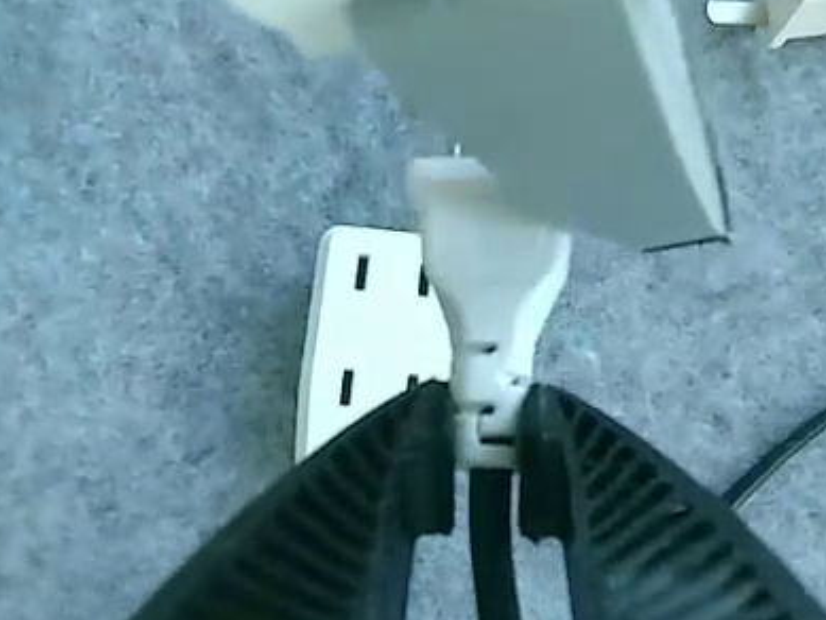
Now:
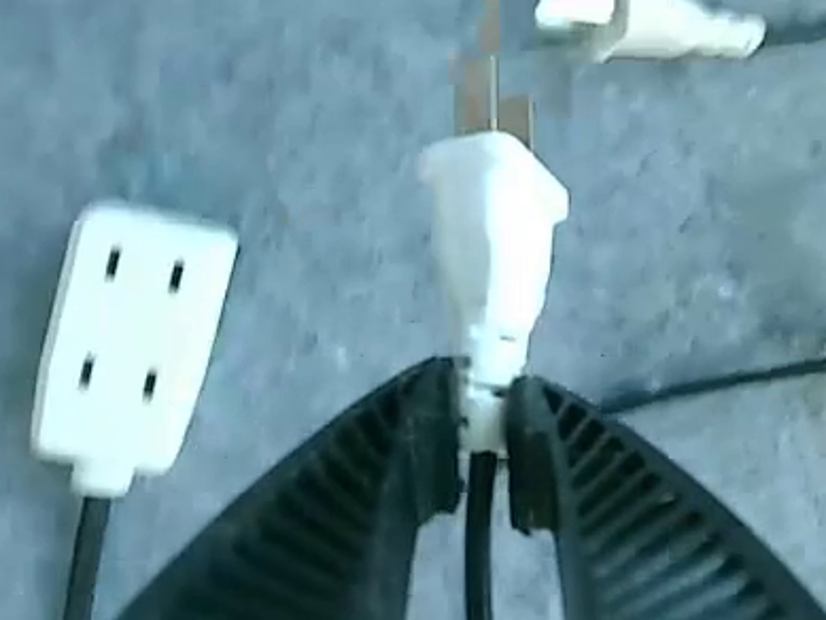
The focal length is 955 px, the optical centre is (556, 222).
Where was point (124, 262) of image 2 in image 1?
[372, 269]
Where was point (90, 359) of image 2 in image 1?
[349, 369]
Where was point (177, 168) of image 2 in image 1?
[398, 201]
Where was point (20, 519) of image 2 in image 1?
hidden
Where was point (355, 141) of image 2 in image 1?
hidden
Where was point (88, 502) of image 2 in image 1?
hidden
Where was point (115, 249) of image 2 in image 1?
[363, 256]
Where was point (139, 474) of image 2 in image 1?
hidden
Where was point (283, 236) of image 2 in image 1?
hidden
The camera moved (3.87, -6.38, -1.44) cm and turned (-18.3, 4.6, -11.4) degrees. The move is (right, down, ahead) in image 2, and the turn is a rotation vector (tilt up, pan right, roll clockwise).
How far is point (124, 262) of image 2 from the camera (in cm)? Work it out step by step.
Same point in image 1: (372, 269)
Lens distortion: small
Corrected for the turn = (372, 269) rotated by (18.3, -4.6, 11.4) degrees = (307, -91)
Disparity in y = -91 - 262 = -353 px
Pixels from centre = -91 - 222 = -313 px
Depth = (focal length * move down - pixels from centre * move ahead) / disparity = (955 * (-6.38) - (-313) * (-1.44)) / (-353) = (-6092.9 - 450.72) / (-353) = -6543.62 / (-353) = 18.5 cm
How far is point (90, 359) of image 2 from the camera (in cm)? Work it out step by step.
Same point in image 1: (349, 369)
Lens distortion: small
Corrected for the turn = (349, 369) rotated by (18.3, -4.6, 11.4) degrees = (270, 10)
Disparity in y = 10 - 359 = -349 px
Pixels from centre = 10 - 222 = -212 px
Depth = (focal length * move down - pixels from centre * move ahead) / disparity = (955 * (-6.38) - (-212) * (-1.44)) / (-349) = (-6092.9 - 305.28) / (-349) = -6398.18 / (-349) = 18.3 cm
